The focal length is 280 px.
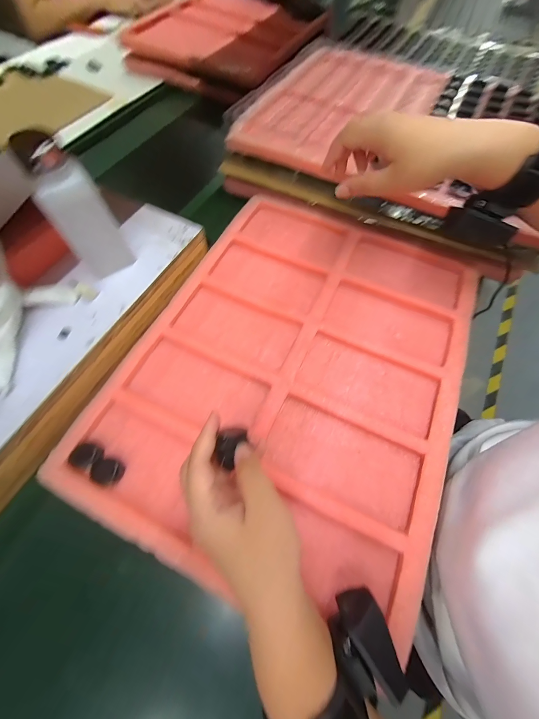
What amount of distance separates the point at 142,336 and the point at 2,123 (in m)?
0.723

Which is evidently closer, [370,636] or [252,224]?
[370,636]

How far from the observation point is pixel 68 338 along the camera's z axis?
30.4 cm

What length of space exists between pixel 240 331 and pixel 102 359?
0.163 meters

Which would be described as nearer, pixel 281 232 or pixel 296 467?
pixel 296 467

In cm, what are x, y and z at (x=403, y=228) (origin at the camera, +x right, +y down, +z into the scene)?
(19.9, -19.5, 41.1)

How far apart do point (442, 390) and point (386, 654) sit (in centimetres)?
24.7

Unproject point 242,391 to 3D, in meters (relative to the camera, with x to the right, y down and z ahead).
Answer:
(-0.032, 0.038, 0.329)

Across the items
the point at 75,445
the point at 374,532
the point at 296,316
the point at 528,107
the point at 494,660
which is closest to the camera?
the point at 494,660

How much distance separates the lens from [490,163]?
25.2cm

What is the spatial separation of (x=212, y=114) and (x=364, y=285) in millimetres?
652

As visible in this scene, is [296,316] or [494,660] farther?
[296,316]

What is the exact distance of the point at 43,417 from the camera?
280 millimetres

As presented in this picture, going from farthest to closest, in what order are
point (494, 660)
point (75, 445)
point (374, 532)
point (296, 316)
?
point (296, 316) → point (75, 445) → point (374, 532) → point (494, 660)

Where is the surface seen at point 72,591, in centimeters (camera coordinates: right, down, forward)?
(-35.1, 41.3, 49.2)

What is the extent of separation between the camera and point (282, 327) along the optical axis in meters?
0.364

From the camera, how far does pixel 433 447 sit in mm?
293

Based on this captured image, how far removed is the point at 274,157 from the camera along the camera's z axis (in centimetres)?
42.5

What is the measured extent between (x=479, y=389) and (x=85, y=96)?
1575 mm

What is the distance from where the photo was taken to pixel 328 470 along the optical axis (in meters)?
0.293

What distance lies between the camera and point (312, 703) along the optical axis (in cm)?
17.0

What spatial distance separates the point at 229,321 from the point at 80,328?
0.169 metres

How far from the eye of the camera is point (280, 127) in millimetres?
424
